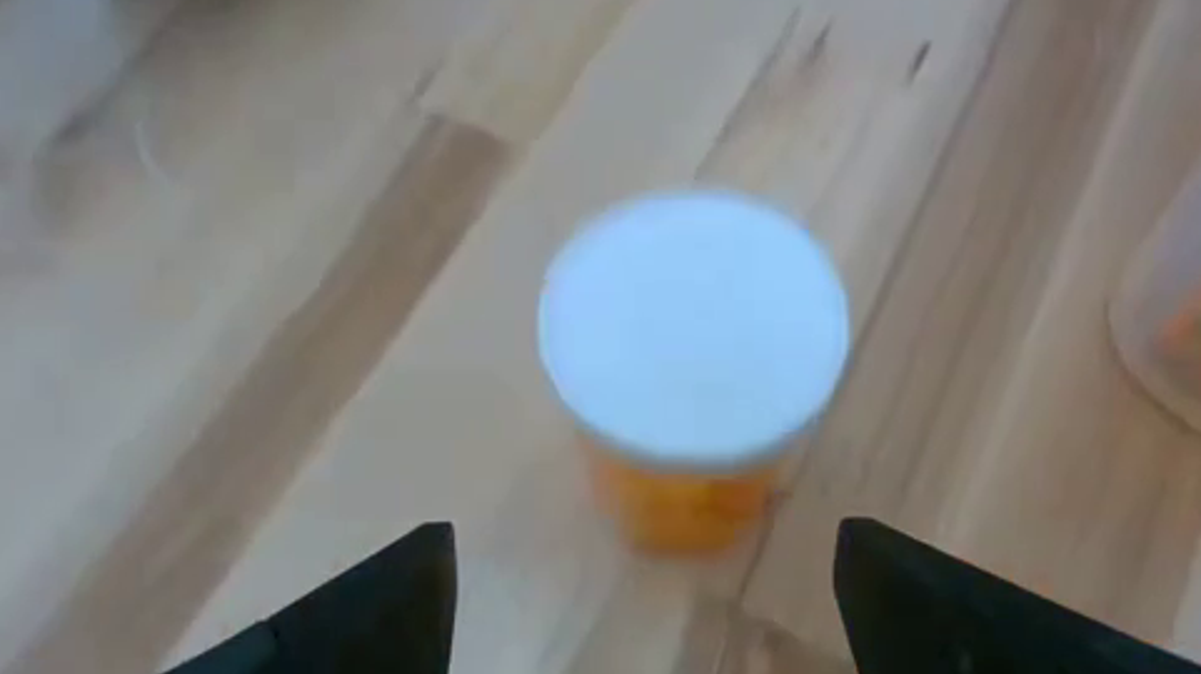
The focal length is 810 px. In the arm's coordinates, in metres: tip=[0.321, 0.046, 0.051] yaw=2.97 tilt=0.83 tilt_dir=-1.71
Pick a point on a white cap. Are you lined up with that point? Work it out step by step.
White cap: pixel (692, 295)
Spot straight below the gripper: (645, 656)
Offset right in the image ~ 0.007 m
Offset up in the image ~ 0.040 m
Image right, in the arm's axes = (cos(yaw), sin(yaw)) = (cos(2.97), sin(2.97)) = (-0.985, 0.171)
Image up, in the arm's axes = (-sin(yaw), cos(yaw)) = (-0.171, -0.985)
Move = offset right * image right + offset up * image up = 0.007 * (-0.985, 0.171) + 0.040 * (-0.171, -0.985) = (-0.014, -0.038) m
Target = tip + move = (0.321, 0.046) + (-0.014, -0.038) = (0.307, 0.008) m
Length of the move = sqrt((-0.014)**2 + (-0.038)**2) = 0.040 m
Lined up (within 0.02 m)? 0.040 >= 0.02, so no
